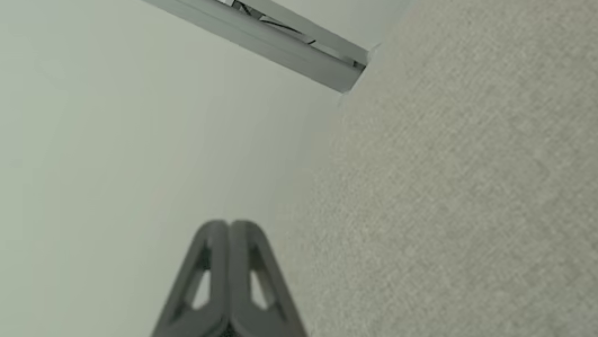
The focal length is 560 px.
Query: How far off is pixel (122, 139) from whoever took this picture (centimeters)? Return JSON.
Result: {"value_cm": 74.7}
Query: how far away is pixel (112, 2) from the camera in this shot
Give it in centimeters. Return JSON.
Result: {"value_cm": 64.8}
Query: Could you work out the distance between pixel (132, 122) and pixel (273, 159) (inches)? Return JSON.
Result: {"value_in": 7.9}
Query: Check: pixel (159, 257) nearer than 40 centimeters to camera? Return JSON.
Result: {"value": false}
